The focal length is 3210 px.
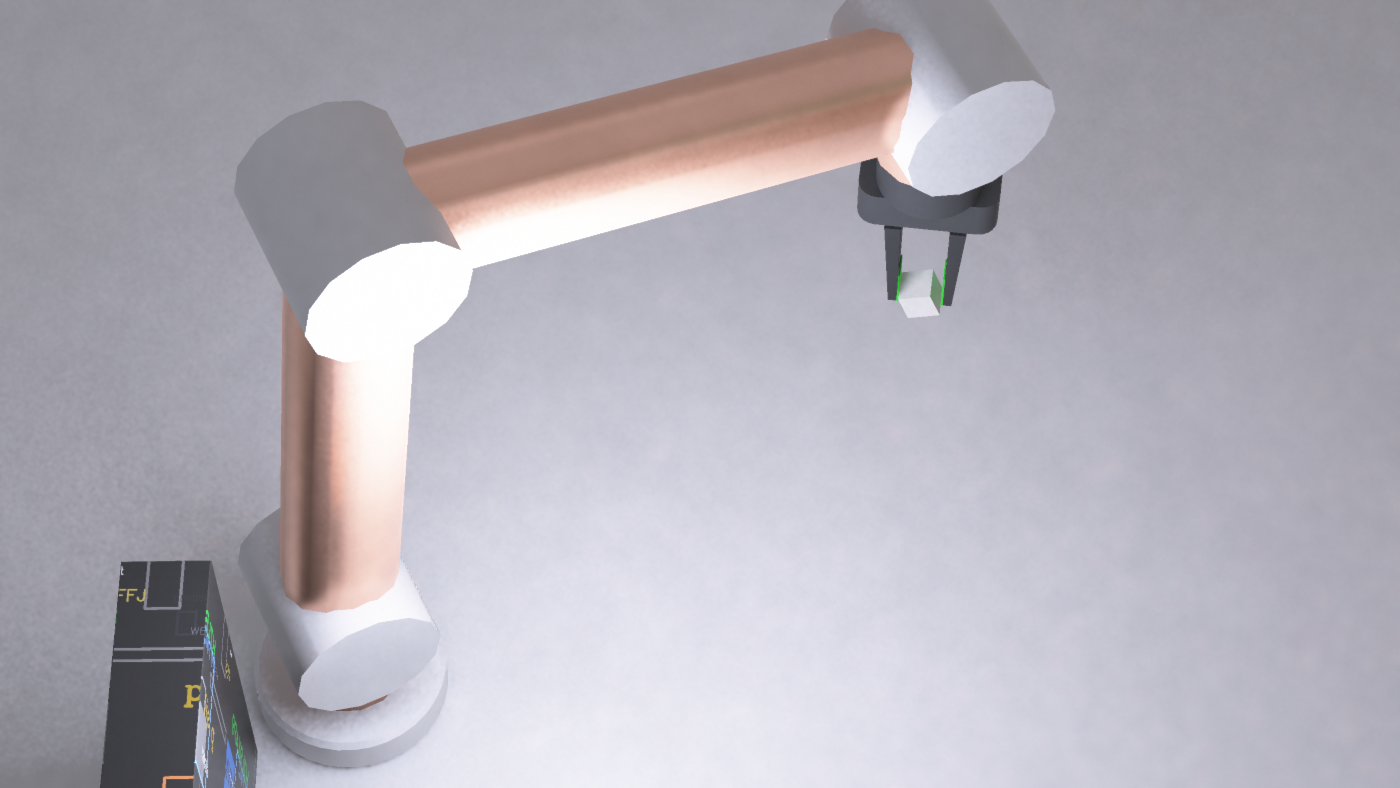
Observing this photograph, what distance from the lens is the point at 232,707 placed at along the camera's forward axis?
2176 millimetres

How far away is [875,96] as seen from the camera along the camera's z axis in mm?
1993

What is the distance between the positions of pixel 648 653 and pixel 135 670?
45.5 cm

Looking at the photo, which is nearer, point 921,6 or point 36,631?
point 921,6

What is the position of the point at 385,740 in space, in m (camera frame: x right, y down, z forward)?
(-0.224, 0.247, 2.283)

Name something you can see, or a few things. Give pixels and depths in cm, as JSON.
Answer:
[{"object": "cube", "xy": [920, 293], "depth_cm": 225.2}]

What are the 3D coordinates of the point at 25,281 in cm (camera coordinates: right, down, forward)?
(-53.3, -8.9, 253.6)

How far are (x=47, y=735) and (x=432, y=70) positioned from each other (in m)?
0.663

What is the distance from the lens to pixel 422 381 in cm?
248.7

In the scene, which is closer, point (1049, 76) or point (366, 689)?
point (366, 689)

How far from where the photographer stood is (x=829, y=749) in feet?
7.602

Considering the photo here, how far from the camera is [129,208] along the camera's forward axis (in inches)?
101.38

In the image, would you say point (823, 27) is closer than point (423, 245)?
No

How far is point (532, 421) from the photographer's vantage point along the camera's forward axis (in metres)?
2.468

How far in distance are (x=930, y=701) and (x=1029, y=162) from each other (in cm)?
50.1

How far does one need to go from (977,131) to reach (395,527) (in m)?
0.468

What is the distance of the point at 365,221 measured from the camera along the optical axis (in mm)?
1845

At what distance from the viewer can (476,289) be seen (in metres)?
2.534
